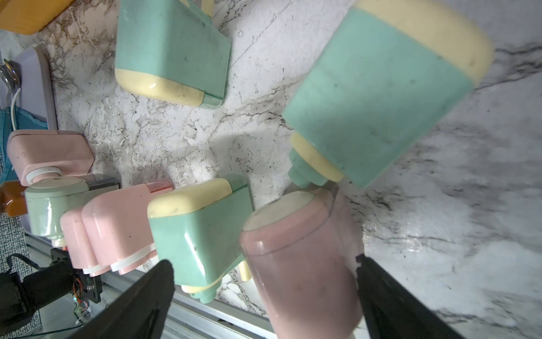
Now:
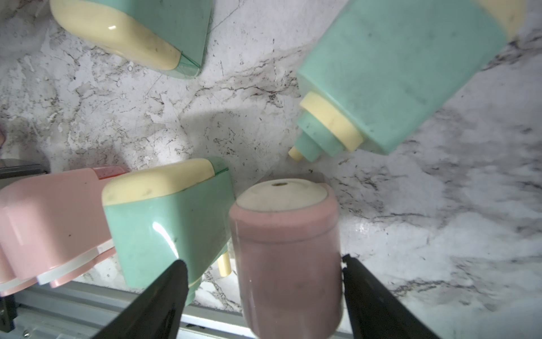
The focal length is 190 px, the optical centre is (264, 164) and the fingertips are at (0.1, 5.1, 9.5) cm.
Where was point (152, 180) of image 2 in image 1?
[179, 201]
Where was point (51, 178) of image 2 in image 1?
[119, 192]
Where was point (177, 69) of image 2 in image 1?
[202, 104]
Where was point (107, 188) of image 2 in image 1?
[150, 204]
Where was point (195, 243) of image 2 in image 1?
[212, 251]
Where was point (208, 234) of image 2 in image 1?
[225, 244]
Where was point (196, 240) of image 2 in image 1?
[214, 249]
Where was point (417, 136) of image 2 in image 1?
[435, 155]
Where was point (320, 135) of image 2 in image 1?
[304, 168]
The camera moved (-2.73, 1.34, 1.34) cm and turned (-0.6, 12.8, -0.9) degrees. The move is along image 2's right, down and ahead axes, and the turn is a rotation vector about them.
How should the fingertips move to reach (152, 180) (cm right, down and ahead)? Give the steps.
In image 1: (179, 201)
Lens distortion: small
Corrected for the turn = (179, 201) rotated by (0.6, -12.8, 0.9) degrees = (121, 202)
Parallax in x = 121 - 152 = -31 px
Pixels from centre = 121 - 264 = -143 px
Depth = (focal length × move right - pixels from centre × move ahead) / parallax = (190 × (-2.73) - (-143) × 1.34) / (-31) = (-518.7 - (-191.62)) / (-31) = -327.08 / (-31) = 10.6 cm
Right of the camera = (x - centre x) × depth / focal length = (152 - 264) × 10.6 / 190 = -6.2 cm
Down from the camera = (y - centre y) × depth / focal length = (180 - 164) × 10.6 / 190 = 0.9 cm
Offset = (right, down, depth) - fingertips = (-6.2, 0.9, 10.6) - (0.1, 5.1, 9.5) = (-6.3, -4.2, 1.1) cm
Would closing now pinch that exact spot? no
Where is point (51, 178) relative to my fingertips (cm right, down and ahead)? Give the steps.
In image 1: (119, 192)
Lens distortion: small
Corrected for the turn = (119, 192) rotated by (0.6, -12.8, 0.9) degrees = (36, 193)
Parallax in x = 36 - 51 = -15 px
Pixels from centre = 36 - 264 = -228 px
Depth = (focal length × move right - pixels from centre × move ahead) / parallax = (190 × (-2.73) - (-228) × 1.34) / (-15) = (-518.7 - (-305.52)) / (-15) = -213.18 / (-15) = 14.2 cm
Right of the camera = (x - centre x) × depth / focal length = (51 - 264) × 14.2 / 190 = -15.9 cm
Down from the camera = (y - centre y) × depth / focal length = (178 - 164) × 14.2 / 190 = 1.0 cm
Offset = (right, down, depth) - fingertips = (-15.9, 1.0, 14.2) - (0.1, 5.1, 9.5) = (-16.0, -4.1, 4.7) cm
Would closing now pinch that exact spot? no
